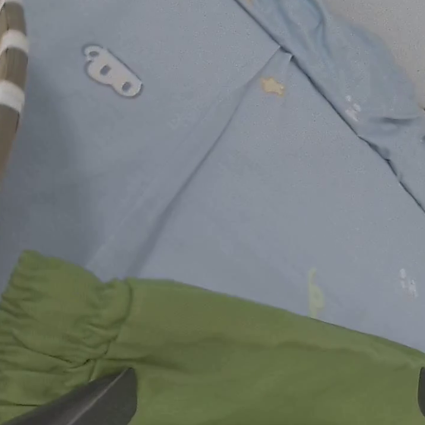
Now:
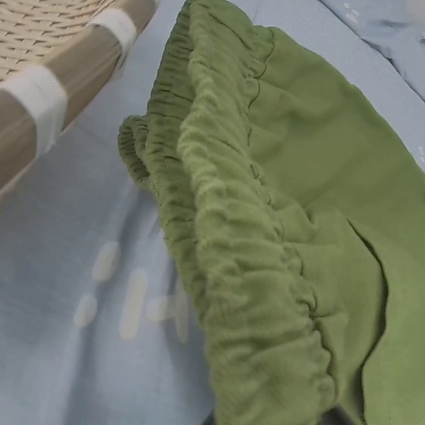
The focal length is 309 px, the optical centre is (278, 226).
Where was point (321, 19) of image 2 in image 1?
[316, 117]
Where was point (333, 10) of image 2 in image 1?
[332, 104]
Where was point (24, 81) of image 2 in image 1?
moved
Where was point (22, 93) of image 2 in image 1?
moved
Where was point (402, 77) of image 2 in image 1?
[398, 179]
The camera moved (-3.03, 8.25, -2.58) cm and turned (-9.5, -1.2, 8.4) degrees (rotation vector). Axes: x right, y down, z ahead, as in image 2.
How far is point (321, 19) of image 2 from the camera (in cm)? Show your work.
Match in image 1: (316, 117)
Lens distortion: too large to triangulate
Depth ≈ 38.5 cm
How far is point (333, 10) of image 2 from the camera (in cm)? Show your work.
Match in image 1: (332, 104)
Lens distortion: too large to triangulate
Depth ≈ 43.5 cm
